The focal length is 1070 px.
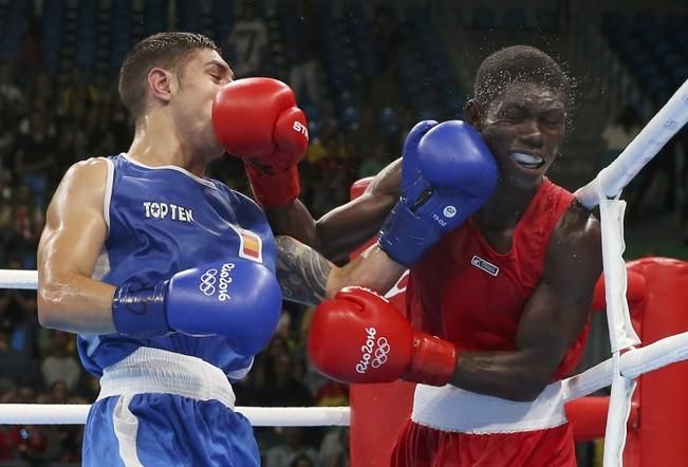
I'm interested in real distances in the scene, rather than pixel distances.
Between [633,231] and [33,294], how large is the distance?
167 inches

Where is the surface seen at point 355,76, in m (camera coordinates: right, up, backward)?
(0.09, 1.26, -8.59)

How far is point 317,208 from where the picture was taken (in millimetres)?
6859

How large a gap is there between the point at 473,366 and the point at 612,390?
0.26m

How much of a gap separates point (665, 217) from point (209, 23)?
13.0ft

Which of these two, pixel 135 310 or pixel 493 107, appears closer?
pixel 135 310

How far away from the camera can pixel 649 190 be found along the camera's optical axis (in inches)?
301

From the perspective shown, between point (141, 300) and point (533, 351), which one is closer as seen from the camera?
point (141, 300)

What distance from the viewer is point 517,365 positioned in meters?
2.07

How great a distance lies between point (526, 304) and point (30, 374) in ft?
14.3

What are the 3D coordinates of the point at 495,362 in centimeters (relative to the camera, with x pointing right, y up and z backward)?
(29, -25, -207)

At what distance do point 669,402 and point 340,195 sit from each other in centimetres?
466

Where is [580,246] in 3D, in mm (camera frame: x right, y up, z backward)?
(466, -26, -2104)

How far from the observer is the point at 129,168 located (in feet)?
6.66

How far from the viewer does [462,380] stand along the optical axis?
207 centimetres

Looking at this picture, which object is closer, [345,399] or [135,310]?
[135,310]

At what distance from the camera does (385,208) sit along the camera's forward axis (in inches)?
97.1

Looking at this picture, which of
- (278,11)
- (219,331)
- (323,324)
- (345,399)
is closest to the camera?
(219,331)

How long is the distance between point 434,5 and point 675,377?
24.1 ft

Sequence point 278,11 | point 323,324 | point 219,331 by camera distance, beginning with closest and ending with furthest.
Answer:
1. point 219,331
2. point 323,324
3. point 278,11

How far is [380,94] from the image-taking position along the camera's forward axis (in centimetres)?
820

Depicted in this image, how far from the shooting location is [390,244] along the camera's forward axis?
217 cm

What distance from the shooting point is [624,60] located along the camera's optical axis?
9.03m
